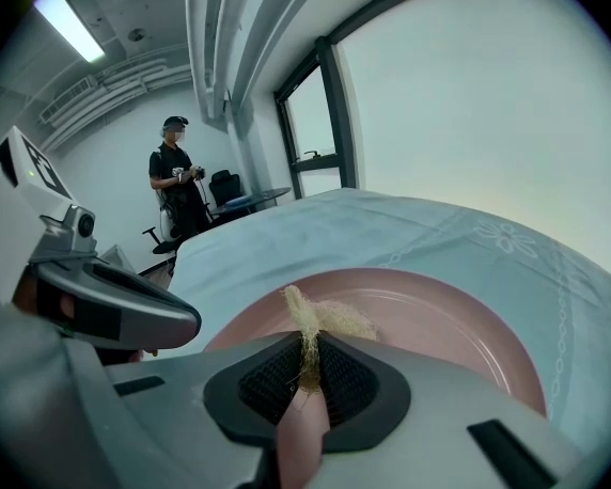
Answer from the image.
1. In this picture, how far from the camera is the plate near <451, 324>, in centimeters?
10.5 cm.
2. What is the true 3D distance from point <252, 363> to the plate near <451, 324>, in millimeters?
165 mm.
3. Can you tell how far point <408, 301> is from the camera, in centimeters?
14.2 cm.
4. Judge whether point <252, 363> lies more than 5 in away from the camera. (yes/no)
No.
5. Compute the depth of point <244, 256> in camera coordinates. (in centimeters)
32.9 cm.
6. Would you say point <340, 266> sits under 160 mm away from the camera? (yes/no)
No.
